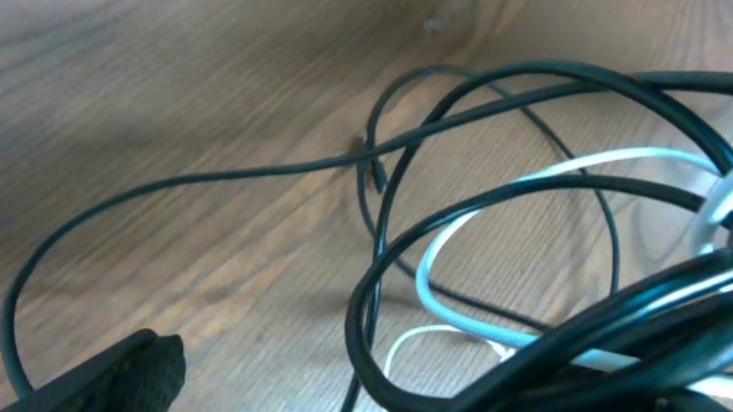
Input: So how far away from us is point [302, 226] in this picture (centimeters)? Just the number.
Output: 31.4
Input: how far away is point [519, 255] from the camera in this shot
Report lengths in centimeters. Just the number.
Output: 35.1
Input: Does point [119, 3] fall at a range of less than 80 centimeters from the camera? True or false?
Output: True
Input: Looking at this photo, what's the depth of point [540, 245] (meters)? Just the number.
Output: 0.358
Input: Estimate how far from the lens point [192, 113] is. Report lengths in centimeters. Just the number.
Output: 31.6
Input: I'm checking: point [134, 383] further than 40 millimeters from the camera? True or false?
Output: True
